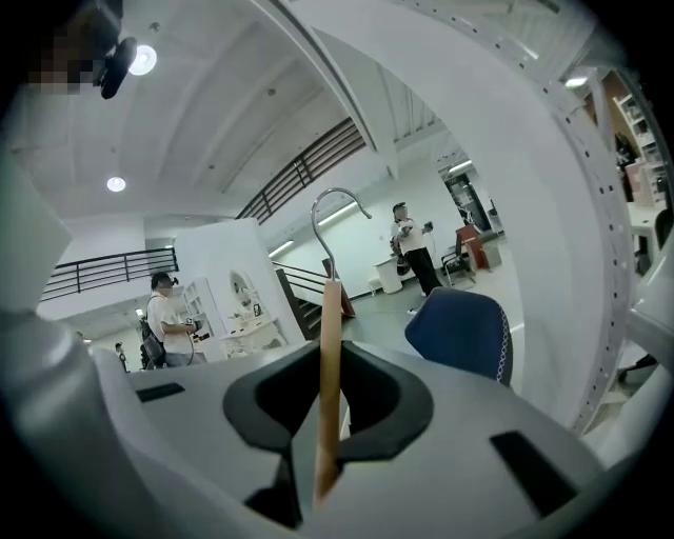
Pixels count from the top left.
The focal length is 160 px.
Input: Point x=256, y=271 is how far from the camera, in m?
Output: 1.897 m
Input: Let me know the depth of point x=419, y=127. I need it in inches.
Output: 77.6 in
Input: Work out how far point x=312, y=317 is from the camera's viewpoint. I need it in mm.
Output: 2979 mm
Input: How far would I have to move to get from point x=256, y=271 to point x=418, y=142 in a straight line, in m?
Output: 3.195 m
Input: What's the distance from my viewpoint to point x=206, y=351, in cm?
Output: 209.5 cm
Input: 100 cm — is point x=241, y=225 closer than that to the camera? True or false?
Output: False
